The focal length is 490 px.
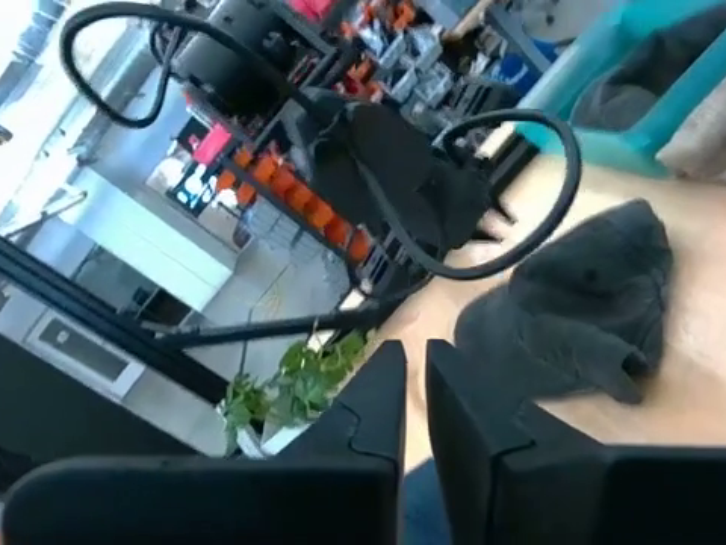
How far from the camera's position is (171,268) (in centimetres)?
502.0

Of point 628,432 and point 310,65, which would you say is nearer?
point 310,65

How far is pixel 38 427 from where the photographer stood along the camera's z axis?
2.361 meters

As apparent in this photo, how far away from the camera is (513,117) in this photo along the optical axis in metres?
0.338

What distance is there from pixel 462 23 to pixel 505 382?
6.735 feet

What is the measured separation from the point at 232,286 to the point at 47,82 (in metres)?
2.376

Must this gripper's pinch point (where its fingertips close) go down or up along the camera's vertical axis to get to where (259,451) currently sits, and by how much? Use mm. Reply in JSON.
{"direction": "down", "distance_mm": 218}

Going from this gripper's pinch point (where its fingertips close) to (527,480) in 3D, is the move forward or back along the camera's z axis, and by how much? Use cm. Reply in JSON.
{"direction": "back", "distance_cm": 5.8}

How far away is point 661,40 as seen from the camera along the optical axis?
1.568 feet

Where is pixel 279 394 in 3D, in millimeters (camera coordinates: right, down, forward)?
(-100, 145, 579)

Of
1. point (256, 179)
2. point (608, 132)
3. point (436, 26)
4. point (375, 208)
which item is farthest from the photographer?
point (256, 179)

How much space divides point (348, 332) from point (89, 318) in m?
0.345

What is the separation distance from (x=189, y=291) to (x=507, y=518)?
17.615 ft

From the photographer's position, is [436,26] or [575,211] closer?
[575,211]

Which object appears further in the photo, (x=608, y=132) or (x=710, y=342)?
(x=608, y=132)

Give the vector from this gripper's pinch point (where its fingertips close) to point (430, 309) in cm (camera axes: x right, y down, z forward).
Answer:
(7.7, 2.9, 52.2)

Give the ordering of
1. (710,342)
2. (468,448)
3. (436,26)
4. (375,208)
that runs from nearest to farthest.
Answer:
(468,448)
(375,208)
(710,342)
(436,26)

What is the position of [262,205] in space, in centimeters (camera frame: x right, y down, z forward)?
(-57.3, -38.1, 277.2)

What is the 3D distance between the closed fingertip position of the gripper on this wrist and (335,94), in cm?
18.9

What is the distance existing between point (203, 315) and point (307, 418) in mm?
4938

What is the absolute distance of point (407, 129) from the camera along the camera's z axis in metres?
0.265

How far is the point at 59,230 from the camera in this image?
4731 millimetres

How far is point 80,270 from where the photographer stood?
4.870 m

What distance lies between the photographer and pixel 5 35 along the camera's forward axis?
3190mm

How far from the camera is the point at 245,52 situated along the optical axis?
269 mm

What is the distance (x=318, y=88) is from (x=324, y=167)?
51 millimetres

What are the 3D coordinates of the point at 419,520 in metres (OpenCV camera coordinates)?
(0.042, 0.183, 0.360)
